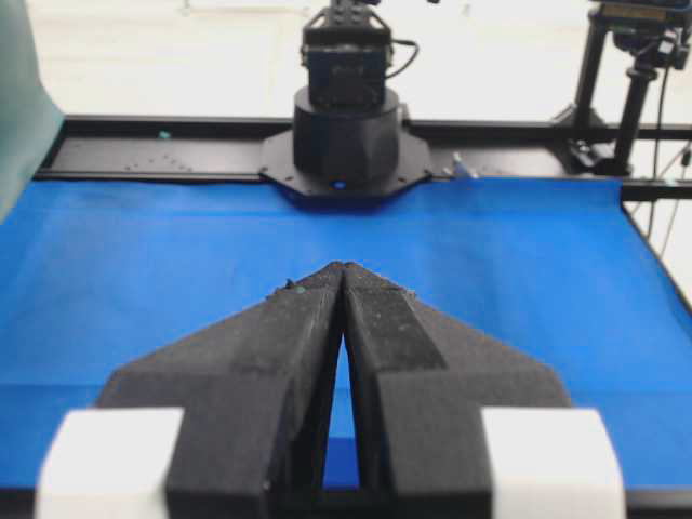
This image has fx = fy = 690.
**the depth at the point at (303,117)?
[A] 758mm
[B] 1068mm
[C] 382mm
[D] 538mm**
A

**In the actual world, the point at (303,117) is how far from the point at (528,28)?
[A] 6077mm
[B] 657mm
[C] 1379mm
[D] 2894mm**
D

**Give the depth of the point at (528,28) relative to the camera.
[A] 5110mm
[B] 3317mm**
B

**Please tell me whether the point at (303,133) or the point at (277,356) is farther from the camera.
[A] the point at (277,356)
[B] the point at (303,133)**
B

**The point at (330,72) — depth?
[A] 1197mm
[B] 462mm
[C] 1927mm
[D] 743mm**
D

